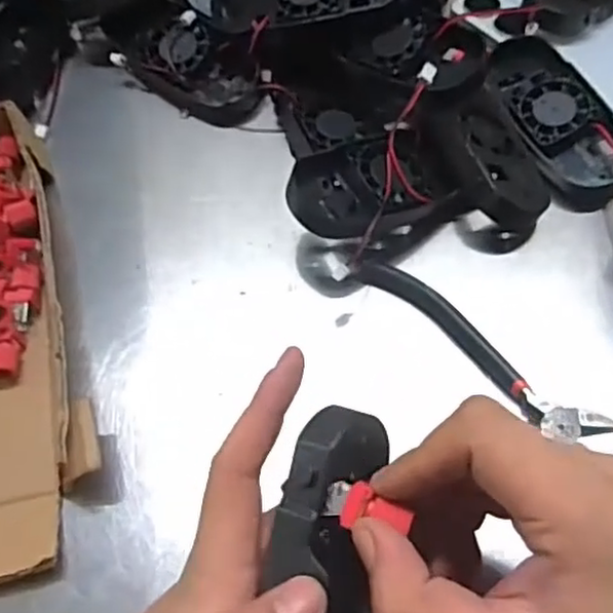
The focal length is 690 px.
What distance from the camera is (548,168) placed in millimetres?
384

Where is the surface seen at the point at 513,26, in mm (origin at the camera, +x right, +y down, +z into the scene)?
(134, -180, 443)

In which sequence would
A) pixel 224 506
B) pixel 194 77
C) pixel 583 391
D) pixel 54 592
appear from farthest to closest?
pixel 194 77
pixel 583 391
pixel 54 592
pixel 224 506

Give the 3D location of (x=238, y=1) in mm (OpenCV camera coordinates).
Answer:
(-41, -185, 425)

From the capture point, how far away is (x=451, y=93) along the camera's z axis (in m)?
0.38

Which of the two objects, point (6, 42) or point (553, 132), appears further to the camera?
point (6, 42)

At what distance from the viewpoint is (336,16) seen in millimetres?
398

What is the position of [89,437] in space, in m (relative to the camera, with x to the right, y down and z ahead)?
(-0.095, 0.058, 0.309)

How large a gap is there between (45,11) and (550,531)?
0.43 m

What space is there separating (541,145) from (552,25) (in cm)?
10.1

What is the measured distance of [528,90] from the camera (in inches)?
16.05

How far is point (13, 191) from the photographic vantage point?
37.5 cm

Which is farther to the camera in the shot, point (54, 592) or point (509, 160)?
point (509, 160)

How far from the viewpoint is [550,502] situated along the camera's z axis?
187 millimetres

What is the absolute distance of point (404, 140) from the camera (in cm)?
37.4

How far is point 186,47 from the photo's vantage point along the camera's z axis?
43.2 cm

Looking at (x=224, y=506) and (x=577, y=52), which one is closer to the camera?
(x=224, y=506)

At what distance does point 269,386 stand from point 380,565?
0.07 meters

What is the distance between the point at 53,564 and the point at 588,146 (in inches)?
13.92

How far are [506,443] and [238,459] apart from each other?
0.09 metres

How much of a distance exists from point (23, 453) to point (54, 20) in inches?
10.82

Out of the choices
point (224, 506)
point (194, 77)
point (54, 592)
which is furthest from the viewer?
point (194, 77)

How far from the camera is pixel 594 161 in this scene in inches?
15.34
